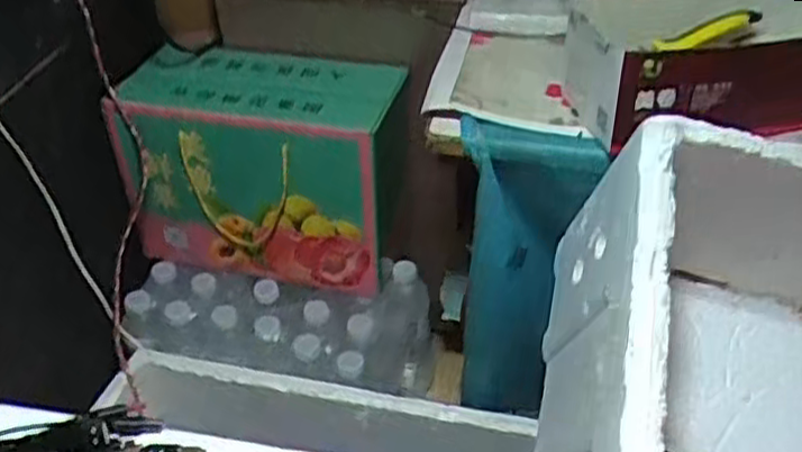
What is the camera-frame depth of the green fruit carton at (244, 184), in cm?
100.8
